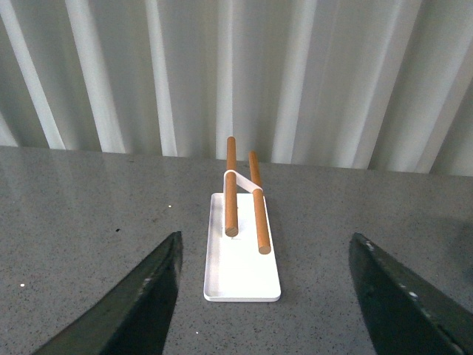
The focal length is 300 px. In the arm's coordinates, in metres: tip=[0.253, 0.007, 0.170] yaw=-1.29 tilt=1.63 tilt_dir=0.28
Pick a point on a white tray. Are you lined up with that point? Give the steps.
White tray: pixel (240, 275)
Spot straight below the gripper: below the picture
Offset right in the picture ≈ 0.004 m
Offset up in the picture ≈ 0.245 m
Picture right, in the arm's axes = (cos(yaw), sin(yaw)) = (cos(-1.29), sin(-1.29)) = (0.277, -0.961)
Picture up, in the arm's axes = (-sin(yaw), cos(yaw)) = (0.961, 0.277)
Move = offset right × picture right + offset up × picture up = 0.004 × (0.277, -0.961) + 0.245 × (0.961, 0.277) = (0.237, 0.064) m
New position = tip + move = (0.253, 0.007) + (0.237, 0.064) = (0.490, 0.071) m
Length of the move = √(0.237² + 0.064²) = 0.245 m
Lined up (within 0.02 m)? 0.245 ≥ 0.02, so no
